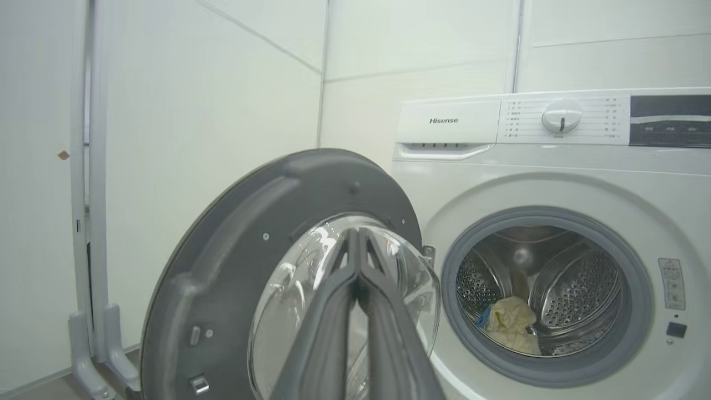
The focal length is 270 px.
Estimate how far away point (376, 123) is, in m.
1.07
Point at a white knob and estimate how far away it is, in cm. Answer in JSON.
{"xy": [564, 110], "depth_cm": 40.1}
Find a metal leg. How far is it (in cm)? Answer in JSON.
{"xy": [87, 373], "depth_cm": 70.4}
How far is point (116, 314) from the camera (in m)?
0.77
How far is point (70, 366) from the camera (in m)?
0.69
